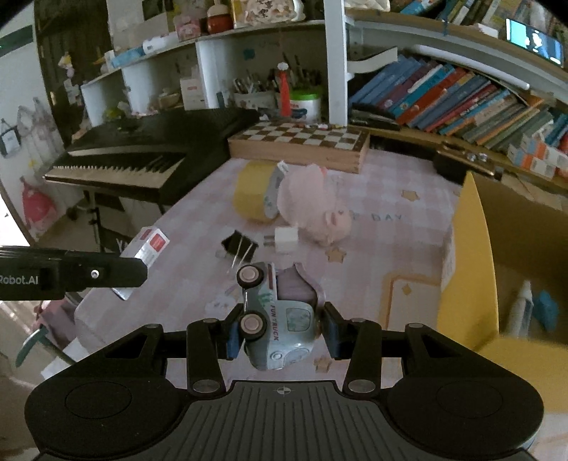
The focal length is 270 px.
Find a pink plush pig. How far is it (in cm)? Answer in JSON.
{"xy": [312, 207], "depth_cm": 31.7}
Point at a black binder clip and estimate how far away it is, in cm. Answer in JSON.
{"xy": [239, 245], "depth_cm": 30.7}
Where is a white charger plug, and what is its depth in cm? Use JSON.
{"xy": [286, 239], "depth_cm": 32.1}
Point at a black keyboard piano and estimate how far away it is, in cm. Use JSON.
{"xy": [142, 156], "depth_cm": 60.6}
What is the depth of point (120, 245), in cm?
102.1
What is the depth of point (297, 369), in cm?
22.4
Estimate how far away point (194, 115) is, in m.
0.685
